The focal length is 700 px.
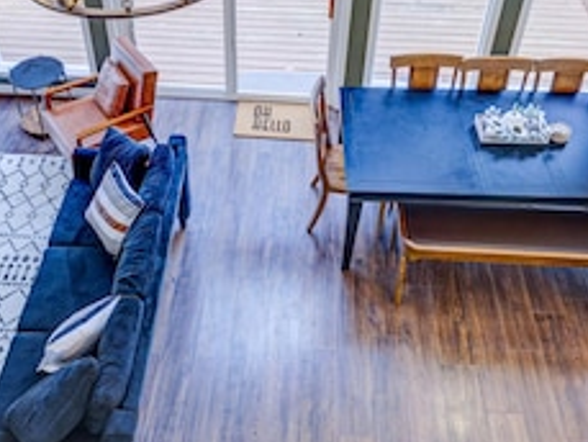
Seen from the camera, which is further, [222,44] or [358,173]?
[222,44]

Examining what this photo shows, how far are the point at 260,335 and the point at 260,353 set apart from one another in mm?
130

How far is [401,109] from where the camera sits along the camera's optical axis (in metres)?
4.74

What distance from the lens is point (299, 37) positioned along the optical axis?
19.9 ft

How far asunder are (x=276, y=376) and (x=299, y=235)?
3.74ft

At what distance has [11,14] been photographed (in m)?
6.00

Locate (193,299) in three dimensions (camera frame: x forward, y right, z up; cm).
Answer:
(470, -67, -49)

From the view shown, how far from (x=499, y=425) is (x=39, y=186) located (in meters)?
3.64

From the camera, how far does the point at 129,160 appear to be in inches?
171

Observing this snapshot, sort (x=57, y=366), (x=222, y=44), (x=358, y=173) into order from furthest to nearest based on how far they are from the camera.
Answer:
(x=222, y=44), (x=358, y=173), (x=57, y=366)

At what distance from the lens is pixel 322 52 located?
609cm

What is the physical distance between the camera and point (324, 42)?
6.00 m

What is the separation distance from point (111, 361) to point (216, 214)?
2.06 m

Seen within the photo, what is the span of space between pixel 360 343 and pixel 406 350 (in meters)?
0.29

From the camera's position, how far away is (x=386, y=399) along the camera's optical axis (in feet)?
14.0

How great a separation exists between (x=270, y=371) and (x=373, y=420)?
0.66 meters

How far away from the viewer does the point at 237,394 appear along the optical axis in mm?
4257

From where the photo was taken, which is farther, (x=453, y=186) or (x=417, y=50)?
(x=417, y=50)

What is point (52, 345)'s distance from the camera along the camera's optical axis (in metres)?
3.56

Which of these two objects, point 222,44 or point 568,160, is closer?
point 568,160

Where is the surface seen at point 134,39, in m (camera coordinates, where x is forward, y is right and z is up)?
(6.04, -1.43, 1.64)

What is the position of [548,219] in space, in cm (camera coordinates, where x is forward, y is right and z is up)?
(455, 162, 4)

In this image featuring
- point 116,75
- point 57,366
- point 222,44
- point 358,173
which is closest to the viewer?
point 57,366
